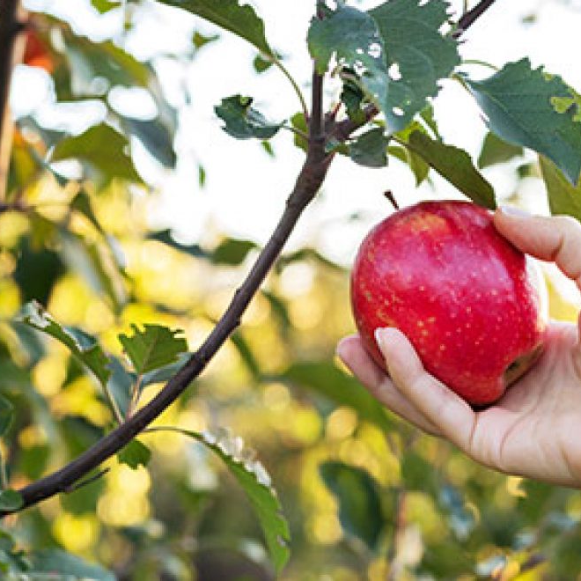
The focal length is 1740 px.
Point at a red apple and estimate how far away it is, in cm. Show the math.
Pixel: (451, 297)
Edge pixels: (380, 223), (525, 371)
Span in the image = √((525 - 380)² + (371 - 223)²) = 207 px
Real span ≈ 8.2 cm
Distance = focal length × real span / span in the image = 1740 × 8.2 / 207 = 68.9 cm
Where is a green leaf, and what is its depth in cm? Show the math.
Pixel: (252, 489)
Edge pixels: (209, 431), (290, 553)
Span in the image = √((290 - 209)² + (553 - 431)²) = 146 px
Real span ≈ 5.5 cm
Distance = focal length × real span / span in the image = 1740 × 5.5 / 146 = 65.5 cm
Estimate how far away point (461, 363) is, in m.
0.685
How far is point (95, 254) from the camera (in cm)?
85.8
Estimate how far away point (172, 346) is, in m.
0.638
